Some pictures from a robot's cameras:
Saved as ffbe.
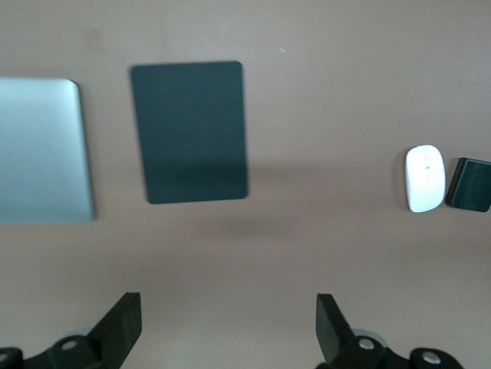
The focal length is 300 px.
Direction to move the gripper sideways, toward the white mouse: right.
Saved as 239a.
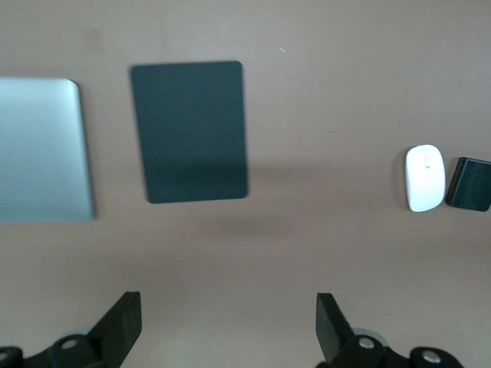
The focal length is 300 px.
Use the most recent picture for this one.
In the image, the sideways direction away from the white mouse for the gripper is left.
